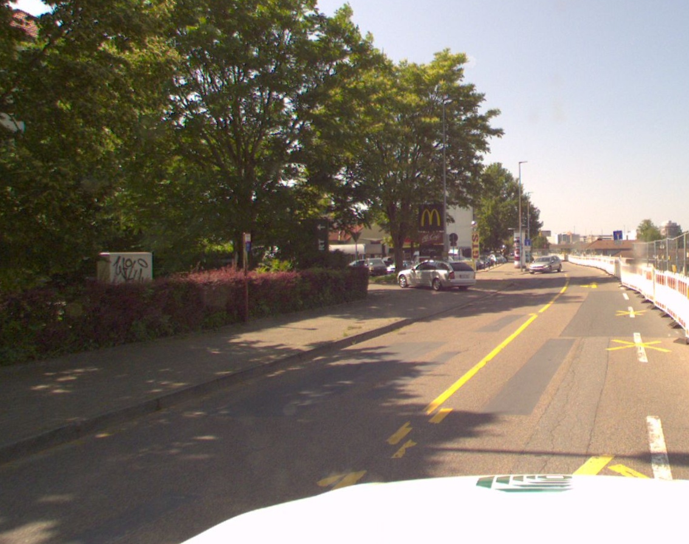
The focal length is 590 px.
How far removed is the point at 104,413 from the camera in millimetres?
6906

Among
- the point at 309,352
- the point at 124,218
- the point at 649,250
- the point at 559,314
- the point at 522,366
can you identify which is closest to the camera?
the point at 522,366

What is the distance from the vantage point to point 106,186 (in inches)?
402

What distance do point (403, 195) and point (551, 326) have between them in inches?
828

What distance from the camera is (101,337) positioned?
11.1 meters

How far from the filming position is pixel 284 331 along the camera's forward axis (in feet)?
43.8

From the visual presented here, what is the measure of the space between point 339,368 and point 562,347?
11.5 feet

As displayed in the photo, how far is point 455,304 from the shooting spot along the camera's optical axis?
783 inches

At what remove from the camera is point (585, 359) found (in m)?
8.01

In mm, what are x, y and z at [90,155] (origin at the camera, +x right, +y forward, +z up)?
(-3810, 11022, 1873)

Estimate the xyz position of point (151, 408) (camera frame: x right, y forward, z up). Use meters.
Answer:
(-1.93, 7.33, -1.45)

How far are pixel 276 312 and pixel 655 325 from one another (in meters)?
9.28

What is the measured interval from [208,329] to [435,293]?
13461 millimetres

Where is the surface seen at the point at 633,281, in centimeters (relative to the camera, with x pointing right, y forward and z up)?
(1172, 2199, -44)

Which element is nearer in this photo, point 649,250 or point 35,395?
point 35,395

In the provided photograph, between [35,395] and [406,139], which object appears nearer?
[35,395]

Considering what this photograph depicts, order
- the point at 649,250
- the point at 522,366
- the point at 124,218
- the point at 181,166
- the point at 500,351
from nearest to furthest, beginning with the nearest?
the point at 522,366
the point at 500,351
the point at 124,218
the point at 649,250
the point at 181,166

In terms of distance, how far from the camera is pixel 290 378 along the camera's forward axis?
8717 mm

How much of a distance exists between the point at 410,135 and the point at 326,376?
25816mm

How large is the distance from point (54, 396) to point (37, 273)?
582cm

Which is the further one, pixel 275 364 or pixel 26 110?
pixel 26 110

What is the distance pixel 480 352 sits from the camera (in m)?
9.46

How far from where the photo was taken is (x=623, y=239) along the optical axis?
35.1 meters
